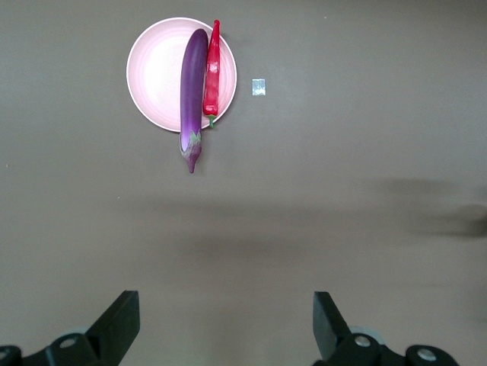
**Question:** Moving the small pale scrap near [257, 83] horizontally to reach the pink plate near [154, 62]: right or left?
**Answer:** left

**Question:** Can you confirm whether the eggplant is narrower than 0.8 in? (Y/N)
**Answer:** N.

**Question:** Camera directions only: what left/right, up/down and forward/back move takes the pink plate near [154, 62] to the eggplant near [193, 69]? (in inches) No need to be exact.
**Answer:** 3 right, 1 down, 2 back

